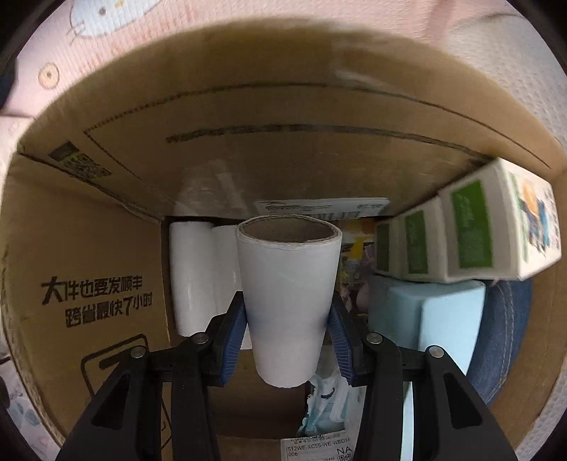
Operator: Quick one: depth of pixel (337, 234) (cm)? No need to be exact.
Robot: 9 centimetres
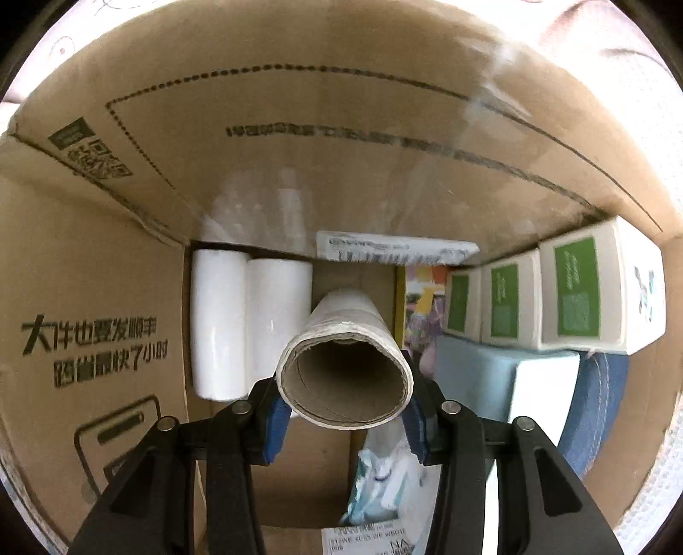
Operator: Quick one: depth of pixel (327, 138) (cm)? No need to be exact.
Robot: 7 centimetres
